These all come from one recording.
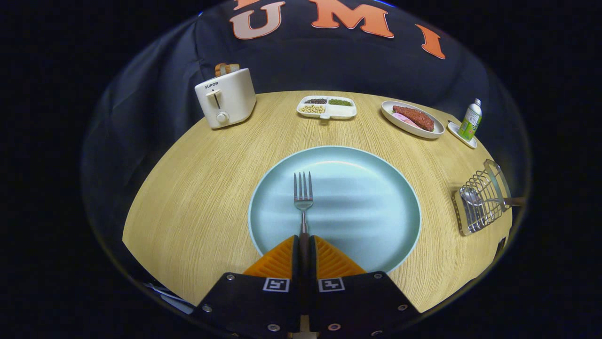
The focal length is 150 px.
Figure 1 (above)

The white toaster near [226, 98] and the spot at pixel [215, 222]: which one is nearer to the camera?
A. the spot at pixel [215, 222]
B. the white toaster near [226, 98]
A. the spot at pixel [215, 222]

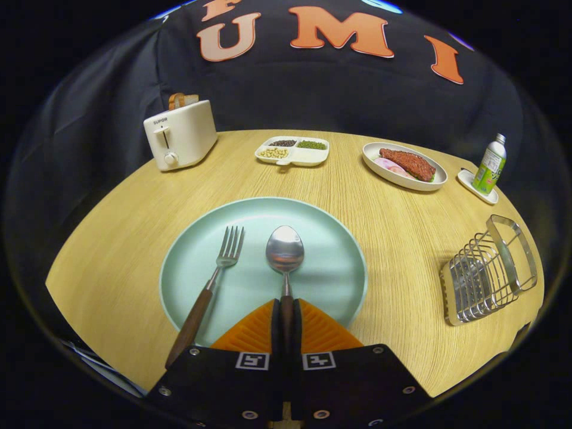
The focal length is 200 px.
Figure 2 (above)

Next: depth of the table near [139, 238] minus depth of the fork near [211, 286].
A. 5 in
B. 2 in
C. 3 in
C. 3 in

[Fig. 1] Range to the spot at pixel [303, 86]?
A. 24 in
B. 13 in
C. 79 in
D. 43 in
A. 24 in

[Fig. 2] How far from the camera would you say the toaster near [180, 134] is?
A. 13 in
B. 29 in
A. 13 in

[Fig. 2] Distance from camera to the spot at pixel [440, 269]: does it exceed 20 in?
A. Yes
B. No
B. No

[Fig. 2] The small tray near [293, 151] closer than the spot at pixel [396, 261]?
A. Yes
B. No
B. No

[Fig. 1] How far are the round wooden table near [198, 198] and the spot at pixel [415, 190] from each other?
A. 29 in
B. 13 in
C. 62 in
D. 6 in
B. 13 in

